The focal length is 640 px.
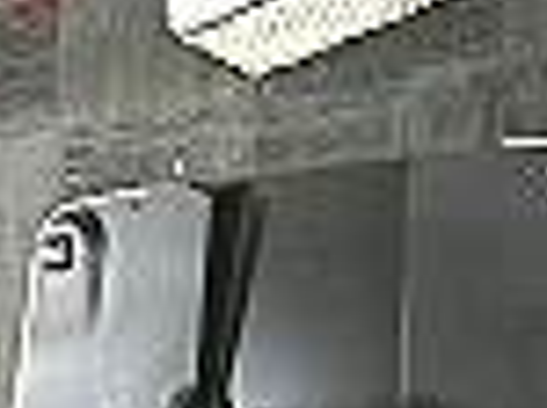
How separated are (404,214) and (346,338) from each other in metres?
0.109

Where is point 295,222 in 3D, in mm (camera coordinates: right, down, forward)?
(20, 16, 553)

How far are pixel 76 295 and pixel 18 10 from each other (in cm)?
74.6

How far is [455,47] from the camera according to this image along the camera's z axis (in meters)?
0.751

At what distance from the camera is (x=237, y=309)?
0.560 metres

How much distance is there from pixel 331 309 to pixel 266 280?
0.238 ft

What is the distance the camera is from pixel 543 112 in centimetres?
68.9

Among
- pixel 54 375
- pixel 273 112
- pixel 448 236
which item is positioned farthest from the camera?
pixel 273 112

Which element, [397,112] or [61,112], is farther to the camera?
[61,112]

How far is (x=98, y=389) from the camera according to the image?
600mm

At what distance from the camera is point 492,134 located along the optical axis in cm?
72.0

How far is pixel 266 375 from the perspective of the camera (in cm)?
54.1

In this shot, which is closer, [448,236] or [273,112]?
[448,236]

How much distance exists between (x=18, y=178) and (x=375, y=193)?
820 mm

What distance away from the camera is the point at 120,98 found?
3.402 feet

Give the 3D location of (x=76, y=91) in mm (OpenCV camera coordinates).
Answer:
(-320, -185, 1090)

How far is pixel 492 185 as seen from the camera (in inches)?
17.46

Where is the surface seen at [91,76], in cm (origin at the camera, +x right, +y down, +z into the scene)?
(-29.3, -20.7, 107.6)

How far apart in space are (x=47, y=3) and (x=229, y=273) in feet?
2.595

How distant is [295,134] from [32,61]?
554mm

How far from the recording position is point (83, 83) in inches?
42.63

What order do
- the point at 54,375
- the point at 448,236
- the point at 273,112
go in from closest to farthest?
1. the point at 448,236
2. the point at 54,375
3. the point at 273,112

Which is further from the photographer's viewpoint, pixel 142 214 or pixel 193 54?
pixel 193 54
